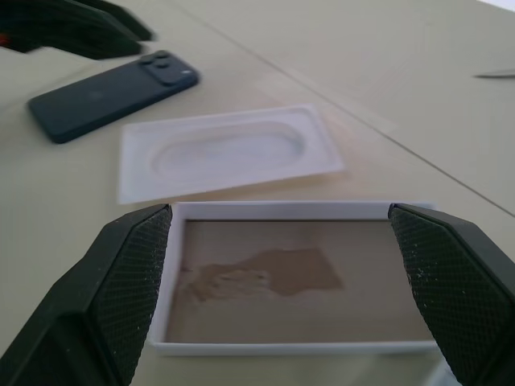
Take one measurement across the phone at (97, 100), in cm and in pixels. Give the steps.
Actual size ≈ 16.2 cm
Edges: (38, 124), (188, 64)
Size in pixels = √((188 - 38)² + (124 - 64)²) = 162 px
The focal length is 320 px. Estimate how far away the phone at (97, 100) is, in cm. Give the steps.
Depth = focal length · actual size / size in pixels = 320 · 16.2 / 162 = 32.0 cm
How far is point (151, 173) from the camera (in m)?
0.259
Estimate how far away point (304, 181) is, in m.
0.253
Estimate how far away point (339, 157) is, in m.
0.272
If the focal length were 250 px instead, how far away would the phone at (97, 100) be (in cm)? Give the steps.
Depth = focal length · actual size / size in pixels = 250 · 16.2 / 162 = 25.0 cm
